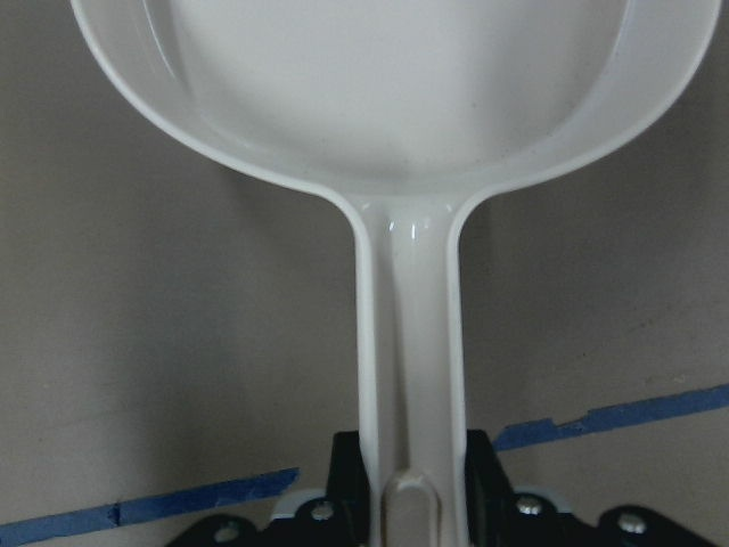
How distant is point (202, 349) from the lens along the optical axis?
0.727 feet

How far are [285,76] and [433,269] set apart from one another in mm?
111

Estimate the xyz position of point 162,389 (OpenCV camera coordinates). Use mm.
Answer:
(-86, 48, 221)

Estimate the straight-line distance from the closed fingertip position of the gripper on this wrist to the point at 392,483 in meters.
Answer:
0.016

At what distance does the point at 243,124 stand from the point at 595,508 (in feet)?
0.722

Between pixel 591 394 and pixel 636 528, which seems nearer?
pixel 636 528

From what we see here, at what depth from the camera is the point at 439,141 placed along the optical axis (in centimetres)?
21.8

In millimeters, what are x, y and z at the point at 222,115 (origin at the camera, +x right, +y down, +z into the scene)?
(-58, -64, 210)

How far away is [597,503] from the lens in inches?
8.98

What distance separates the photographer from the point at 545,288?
0.227 meters

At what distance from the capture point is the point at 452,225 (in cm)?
15.4

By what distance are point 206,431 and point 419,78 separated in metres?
0.172

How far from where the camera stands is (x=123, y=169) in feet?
0.721

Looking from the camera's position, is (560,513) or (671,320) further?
(671,320)

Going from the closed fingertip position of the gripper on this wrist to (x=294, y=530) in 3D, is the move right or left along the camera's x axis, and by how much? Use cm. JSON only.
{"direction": "left", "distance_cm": 2.7}

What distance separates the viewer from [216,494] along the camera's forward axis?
0.222 metres

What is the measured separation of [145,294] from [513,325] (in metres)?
0.156

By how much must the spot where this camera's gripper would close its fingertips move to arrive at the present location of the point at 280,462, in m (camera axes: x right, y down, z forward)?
(-0.049, 0.021, 0.063)

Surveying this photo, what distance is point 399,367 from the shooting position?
15.4 cm

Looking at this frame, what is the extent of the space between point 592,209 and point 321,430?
0.490 ft

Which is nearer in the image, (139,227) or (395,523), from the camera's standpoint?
(395,523)

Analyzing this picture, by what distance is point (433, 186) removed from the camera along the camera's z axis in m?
0.195

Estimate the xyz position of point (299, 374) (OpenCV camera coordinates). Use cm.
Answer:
(-2.9, 4.2, 22.3)

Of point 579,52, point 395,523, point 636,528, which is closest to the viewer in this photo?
point 636,528

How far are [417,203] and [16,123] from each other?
175 mm

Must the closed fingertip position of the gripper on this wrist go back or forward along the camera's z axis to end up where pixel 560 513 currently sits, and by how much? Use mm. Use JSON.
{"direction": "back", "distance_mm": 50}

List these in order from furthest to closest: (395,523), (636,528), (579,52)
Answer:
(579,52)
(395,523)
(636,528)
